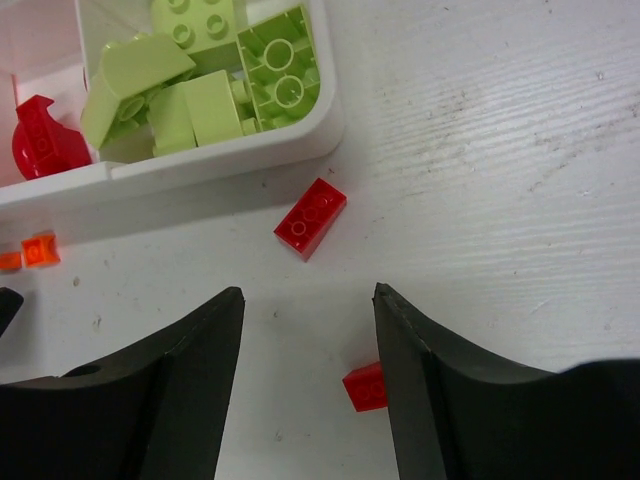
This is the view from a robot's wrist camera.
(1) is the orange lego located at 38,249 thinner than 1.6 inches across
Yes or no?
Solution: Yes
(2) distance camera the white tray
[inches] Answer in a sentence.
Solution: From the lens, the white tray is about 7.8 inches away.
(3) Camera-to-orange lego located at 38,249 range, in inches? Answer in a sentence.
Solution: Seen from the camera, the orange lego located at 38,249 lies at a depth of 8.7 inches.
